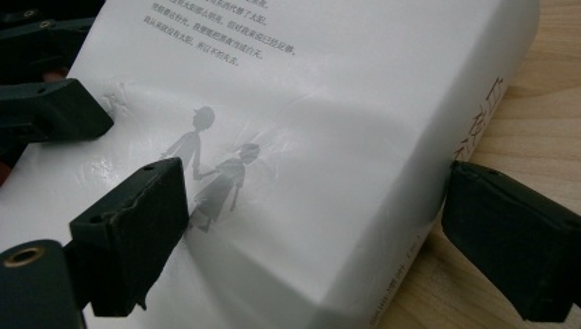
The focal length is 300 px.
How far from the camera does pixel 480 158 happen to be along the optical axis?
4.84 inches

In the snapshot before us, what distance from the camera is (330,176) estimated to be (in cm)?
8.3

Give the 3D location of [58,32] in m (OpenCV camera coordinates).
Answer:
(-0.110, -0.063, 0.140)

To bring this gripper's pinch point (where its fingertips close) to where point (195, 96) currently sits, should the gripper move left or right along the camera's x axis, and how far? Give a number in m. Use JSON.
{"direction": "left", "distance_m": 0.043}

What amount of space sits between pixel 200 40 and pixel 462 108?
0.322 ft

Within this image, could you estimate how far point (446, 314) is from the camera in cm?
10.0

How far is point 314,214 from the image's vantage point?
81mm

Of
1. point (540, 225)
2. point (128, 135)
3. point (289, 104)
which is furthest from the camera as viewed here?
point (128, 135)

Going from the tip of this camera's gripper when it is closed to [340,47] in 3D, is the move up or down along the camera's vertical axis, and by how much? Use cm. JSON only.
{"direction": "up", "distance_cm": 4.3}

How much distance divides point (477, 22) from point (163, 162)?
0.317 feet

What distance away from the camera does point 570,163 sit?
0.353 ft

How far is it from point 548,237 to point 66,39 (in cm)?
19.5

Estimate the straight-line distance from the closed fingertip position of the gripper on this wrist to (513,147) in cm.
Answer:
8.3

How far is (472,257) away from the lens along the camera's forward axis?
0.259 ft

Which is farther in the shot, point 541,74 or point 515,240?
point 541,74

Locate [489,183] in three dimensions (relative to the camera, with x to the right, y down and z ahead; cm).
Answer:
(5.0, 0.5, 7.4)

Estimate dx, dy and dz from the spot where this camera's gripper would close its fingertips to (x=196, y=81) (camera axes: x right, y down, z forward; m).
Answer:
(-0.045, -0.039, 0.003)

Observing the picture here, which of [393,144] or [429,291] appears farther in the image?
[429,291]

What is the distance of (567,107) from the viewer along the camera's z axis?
4.68 inches

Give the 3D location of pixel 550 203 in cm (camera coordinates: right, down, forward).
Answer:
(5.7, 0.9, 6.5)

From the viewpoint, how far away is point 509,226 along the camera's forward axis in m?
0.068

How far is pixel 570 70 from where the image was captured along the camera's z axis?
127 millimetres

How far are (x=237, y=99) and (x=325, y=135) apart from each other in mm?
32

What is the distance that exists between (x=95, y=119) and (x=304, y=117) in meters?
0.085

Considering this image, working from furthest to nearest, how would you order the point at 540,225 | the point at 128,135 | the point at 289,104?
the point at 128,135 > the point at 289,104 > the point at 540,225

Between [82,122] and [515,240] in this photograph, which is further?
[82,122]

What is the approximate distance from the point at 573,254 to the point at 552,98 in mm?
97
